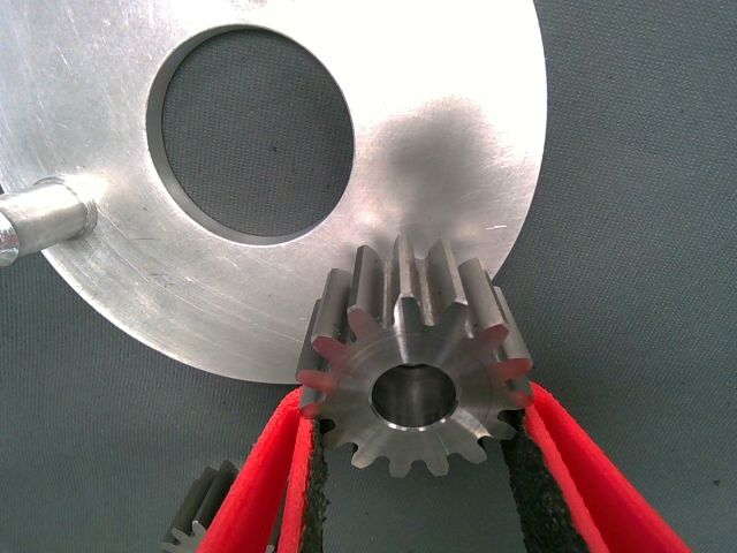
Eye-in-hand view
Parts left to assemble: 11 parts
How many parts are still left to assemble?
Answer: There are 11 parts left to assemble.
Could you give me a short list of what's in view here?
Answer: Metal plate with a post, gears, red gripper fingers
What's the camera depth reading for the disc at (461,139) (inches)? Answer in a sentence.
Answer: From the lens, the disc at (461,139) is about 3.9 inches away.
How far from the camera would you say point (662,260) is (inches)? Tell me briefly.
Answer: The scene depth at point (662,260) is 4.5 inches.
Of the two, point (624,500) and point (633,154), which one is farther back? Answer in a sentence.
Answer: Measured from the camera, the farther of point (624,500) and point (633,154) is point (633,154).
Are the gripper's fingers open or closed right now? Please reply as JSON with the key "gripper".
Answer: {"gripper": "closed"}
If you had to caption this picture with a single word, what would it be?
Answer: Gears
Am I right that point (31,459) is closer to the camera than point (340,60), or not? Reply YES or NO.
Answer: NO
